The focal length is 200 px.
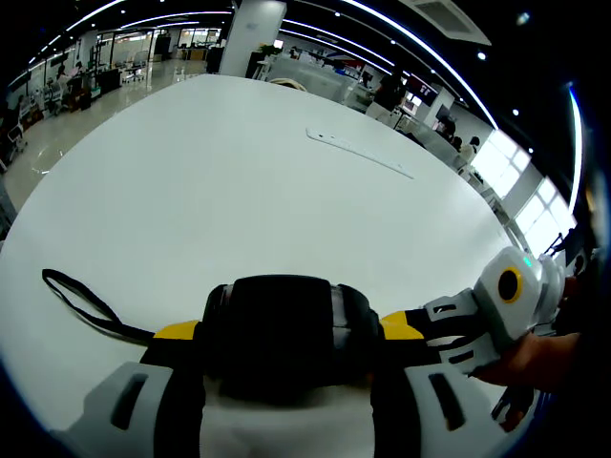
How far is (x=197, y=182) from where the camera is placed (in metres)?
0.198

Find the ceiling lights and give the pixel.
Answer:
[382, 16]

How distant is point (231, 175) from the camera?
223 millimetres

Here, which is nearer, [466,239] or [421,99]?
[466,239]

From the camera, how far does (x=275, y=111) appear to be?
43.1cm

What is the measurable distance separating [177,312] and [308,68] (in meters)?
1.244

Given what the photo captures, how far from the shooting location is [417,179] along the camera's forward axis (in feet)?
1.524

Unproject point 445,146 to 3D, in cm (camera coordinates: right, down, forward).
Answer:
(131.2, -77.0, 130.3)

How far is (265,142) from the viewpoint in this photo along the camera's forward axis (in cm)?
30.1

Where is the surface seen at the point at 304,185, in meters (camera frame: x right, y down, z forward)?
(0.009, -0.061, 0.255)

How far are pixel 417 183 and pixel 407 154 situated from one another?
25.4 cm

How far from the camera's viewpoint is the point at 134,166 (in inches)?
7.09

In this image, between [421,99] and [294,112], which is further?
[421,99]

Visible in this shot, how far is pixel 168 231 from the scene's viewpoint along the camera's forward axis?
15.1 cm

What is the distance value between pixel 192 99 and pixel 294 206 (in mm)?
416

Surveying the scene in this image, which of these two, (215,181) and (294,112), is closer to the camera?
(215,181)

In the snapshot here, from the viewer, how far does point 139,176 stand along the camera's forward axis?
175 mm

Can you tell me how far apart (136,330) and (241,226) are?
128mm
